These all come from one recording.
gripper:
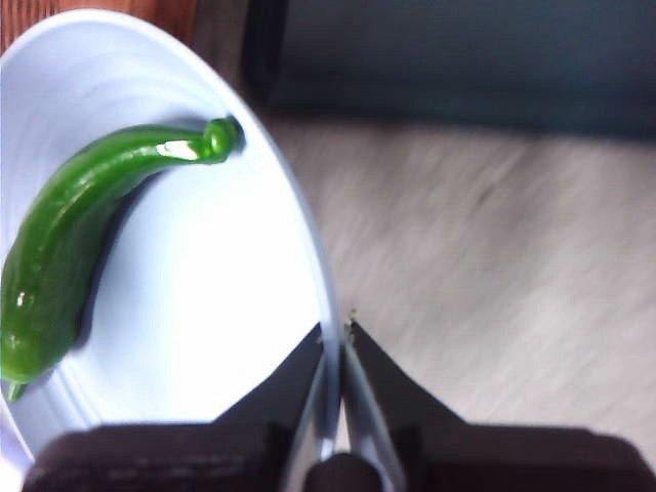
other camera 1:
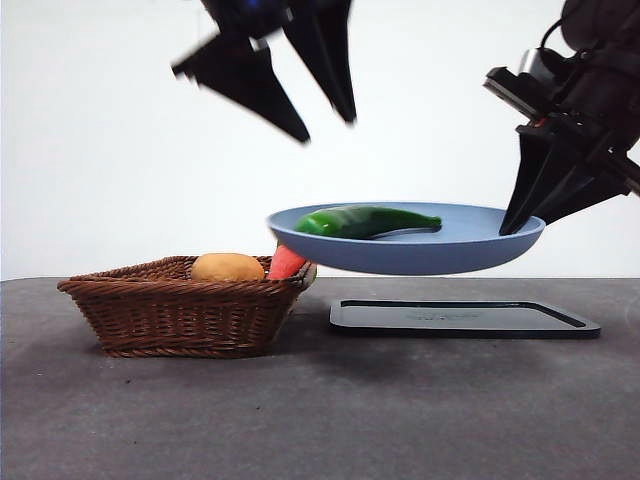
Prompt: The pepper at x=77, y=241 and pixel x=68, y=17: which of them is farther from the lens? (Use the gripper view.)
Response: the pepper at x=77, y=241

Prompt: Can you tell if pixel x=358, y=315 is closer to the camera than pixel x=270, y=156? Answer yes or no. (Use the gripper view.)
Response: no

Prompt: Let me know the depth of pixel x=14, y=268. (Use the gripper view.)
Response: approximately 17 cm

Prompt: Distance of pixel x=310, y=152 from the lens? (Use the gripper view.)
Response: approximately 26 cm

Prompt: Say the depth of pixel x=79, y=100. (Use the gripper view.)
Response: approximately 18 cm

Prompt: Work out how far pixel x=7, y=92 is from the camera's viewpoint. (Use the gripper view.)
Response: approximately 17 cm

